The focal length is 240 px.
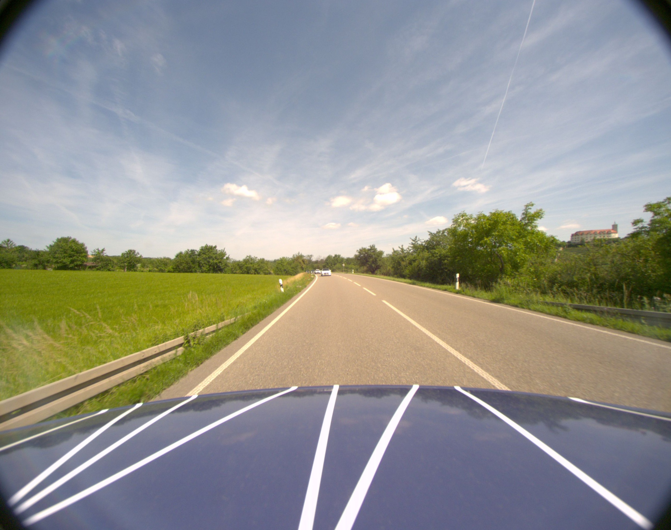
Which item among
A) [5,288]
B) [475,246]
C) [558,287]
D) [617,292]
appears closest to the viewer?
[617,292]

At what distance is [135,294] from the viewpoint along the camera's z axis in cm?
2037

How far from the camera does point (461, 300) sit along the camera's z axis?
1059cm

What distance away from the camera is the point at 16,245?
57.9m

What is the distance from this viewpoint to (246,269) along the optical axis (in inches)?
3018

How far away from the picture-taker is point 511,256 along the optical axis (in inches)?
537

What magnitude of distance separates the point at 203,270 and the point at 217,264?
447 centimetres

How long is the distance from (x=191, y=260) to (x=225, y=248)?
1127cm

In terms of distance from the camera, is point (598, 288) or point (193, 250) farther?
point (193, 250)

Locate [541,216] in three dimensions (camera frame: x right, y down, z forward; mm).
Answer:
(11790, -2919, 13536)

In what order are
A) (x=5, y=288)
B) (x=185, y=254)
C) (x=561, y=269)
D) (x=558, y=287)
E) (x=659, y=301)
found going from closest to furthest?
(x=659, y=301), (x=558, y=287), (x=561, y=269), (x=5, y=288), (x=185, y=254)

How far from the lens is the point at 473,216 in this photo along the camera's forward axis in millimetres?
16125

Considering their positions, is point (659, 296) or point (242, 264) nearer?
point (659, 296)

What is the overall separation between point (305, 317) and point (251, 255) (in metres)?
75.9

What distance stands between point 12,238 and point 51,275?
4453cm

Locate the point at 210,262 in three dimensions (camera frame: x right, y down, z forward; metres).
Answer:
(-37.58, -1.42, 70.00)

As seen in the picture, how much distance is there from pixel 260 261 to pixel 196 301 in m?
63.4

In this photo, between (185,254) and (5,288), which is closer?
(5,288)

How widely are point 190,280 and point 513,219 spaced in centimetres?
4019

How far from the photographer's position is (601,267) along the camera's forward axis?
29.6ft

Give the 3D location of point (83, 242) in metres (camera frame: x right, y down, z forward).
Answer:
(-60.63, -5.88, 56.35)

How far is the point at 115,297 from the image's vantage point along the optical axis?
18657mm

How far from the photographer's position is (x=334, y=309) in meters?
8.99
